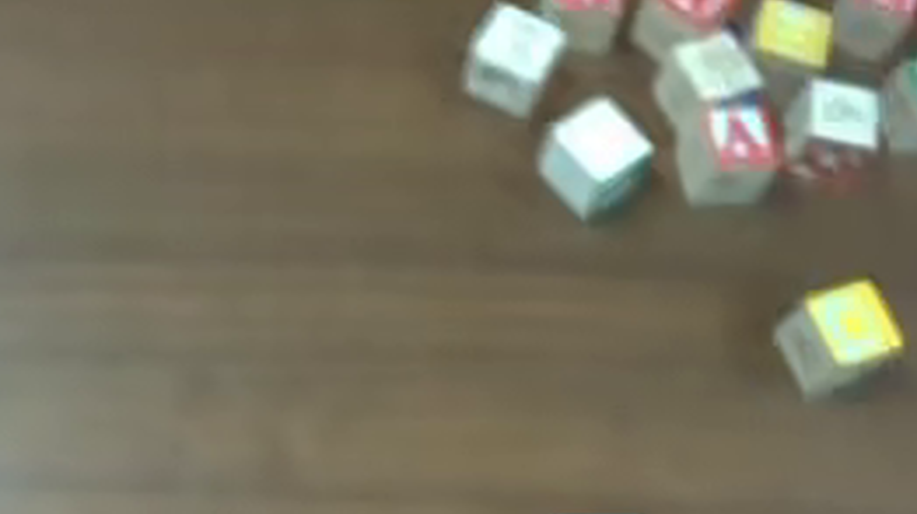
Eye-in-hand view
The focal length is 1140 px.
The yellow cube less wide than 0.02m?
A) Yes
B) No
Answer:
B)
What's the camera's distance to the yellow cube?
A) 0.80m
B) 0.44m
C) 0.24m
Answer:
B)
